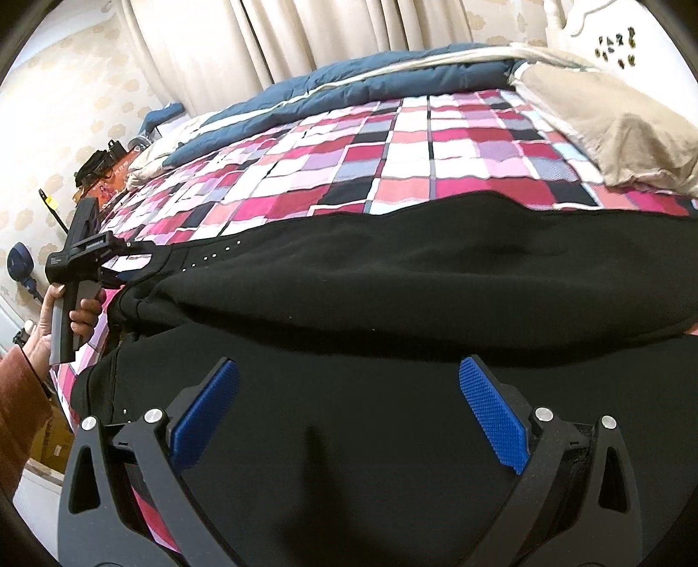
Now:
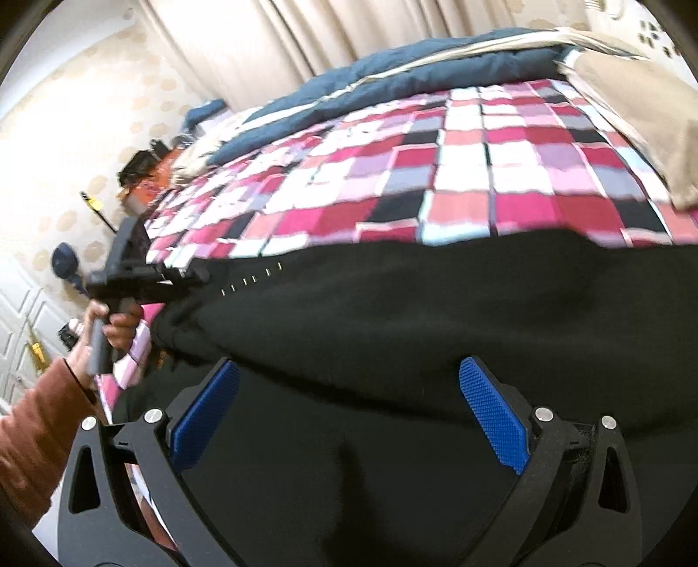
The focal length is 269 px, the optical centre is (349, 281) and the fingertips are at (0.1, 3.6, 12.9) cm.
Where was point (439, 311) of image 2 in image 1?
[387, 257]
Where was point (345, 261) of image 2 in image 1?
[300, 231]
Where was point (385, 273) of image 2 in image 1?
[337, 235]
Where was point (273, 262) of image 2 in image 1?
[233, 240]
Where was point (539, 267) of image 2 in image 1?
[473, 222]
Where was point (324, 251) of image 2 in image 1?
[281, 224]
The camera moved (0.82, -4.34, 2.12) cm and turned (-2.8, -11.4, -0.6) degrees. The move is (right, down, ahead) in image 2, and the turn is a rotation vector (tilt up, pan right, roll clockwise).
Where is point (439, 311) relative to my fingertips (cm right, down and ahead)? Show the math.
Same point in image 1: (387, 257)
Lens distortion: small
Without the rotation = (387, 257) rotated by (2.8, 11.4, 0.6) degrees = (445, 243)
Shift in y = 243 - 311 = -68 px
Pixels from centre = 243 - 281 = -38 px
Depth = (focal length * move down - pixels from centre * move ahead) / shift = (269 * (-4.34) - (-38) * 2.12) / (-68) = (-1167.46 - (-80.56)) / (-68) = -1086.9 / (-68) = 16.0 cm
Right of the camera: about 5.6 cm
Down from the camera: about 1.8 cm
Offset = (right, down, depth) - fingertips = (5.6, 1.8, 16.0) - (0.1, 3.6, 12.9) = (5.5, -1.8, 3.1) cm
Is that point where the fingertips would close? no
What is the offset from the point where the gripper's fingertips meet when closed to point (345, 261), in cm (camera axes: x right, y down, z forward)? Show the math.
Same point in image 1: (300, 231)
Lens distortion: small
Without the rotation = (300, 231) rotated by (2.8, 11.4, 0.6) degrees = (354, 218)
Shift in y = 218 - 261 = -43 px
Pixels from centre = 218 - 281 = -63 px
Depth = (focal length * move down - pixels from centre * move ahead) / shift = (269 * (-4.34) - (-63) * 2.12) / (-43) = (-1167.46 - (-133.56)) / (-43) = -1033.9 / (-43) = 24.0 cm
Right of the camera = (x - centre x) * depth / focal length = (345 - 349) * 24.0 / 269 = -0.4 cm
Down from the camera = (y - centre y) * depth / focal length = (261 - 281) * 24.0 / 269 = -1.8 cm
Offset = (right, down, depth) - fingertips = (-0.4, -1.8, 24.0) - (0.1, 3.6, 12.9) = (-0.5, -5.4, 11.1) cm
Is that point where the fingertips would close? no
